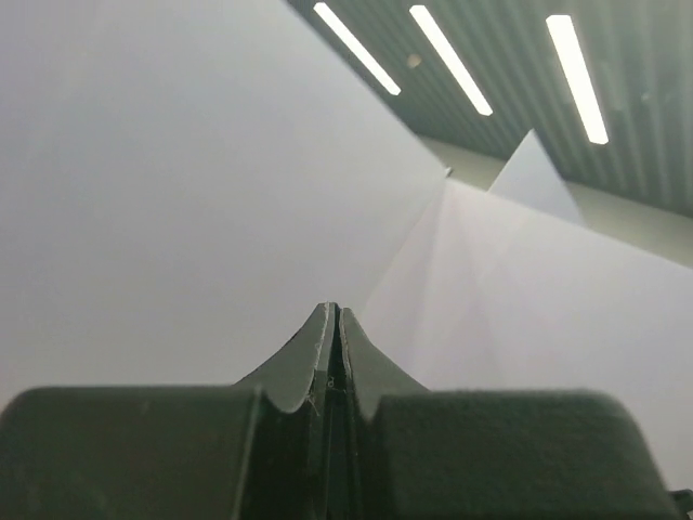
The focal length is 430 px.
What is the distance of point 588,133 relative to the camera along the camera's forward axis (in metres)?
3.249

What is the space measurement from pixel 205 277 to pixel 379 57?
3.980 meters

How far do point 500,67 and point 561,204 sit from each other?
6.988 ft

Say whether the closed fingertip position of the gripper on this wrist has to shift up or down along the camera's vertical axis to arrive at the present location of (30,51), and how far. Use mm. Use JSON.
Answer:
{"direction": "up", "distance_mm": 284}

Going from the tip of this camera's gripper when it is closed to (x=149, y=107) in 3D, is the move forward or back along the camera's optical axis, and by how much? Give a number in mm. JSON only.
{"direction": "forward", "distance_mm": 487}

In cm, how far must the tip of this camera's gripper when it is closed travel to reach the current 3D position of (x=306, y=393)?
7.6

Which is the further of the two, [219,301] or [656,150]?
[656,150]

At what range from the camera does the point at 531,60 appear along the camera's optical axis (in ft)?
9.811

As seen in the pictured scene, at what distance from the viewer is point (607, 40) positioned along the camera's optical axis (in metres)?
2.490

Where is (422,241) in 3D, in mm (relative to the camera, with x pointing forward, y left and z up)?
(1117, -223, 60)

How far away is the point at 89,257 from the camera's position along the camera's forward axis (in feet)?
2.210

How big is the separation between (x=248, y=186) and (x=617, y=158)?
353.7cm

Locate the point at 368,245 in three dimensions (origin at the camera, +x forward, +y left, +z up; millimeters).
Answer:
(1069, -77, 47)

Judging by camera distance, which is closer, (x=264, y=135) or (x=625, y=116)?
(x=264, y=135)

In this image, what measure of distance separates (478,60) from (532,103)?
0.557m

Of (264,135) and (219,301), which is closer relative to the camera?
(264,135)

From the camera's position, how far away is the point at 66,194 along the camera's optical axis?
61.7 centimetres

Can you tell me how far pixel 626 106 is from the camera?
282.9 centimetres

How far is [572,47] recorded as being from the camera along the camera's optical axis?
2.676 metres

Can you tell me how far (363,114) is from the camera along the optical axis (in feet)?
2.910

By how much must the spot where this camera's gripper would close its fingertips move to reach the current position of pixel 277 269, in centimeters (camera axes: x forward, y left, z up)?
(77.6, 13.0, 0.7)

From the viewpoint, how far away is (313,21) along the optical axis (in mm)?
4092

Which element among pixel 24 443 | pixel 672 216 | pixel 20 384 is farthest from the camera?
pixel 672 216

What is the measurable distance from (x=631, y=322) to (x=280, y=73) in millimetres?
775

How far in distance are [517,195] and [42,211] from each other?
1.286 m

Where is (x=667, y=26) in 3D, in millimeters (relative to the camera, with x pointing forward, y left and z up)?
(2221, -1740, 1252)

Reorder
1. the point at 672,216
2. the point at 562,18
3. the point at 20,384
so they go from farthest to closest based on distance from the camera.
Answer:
the point at 672,216
the point at 562,18
the point at 20,384
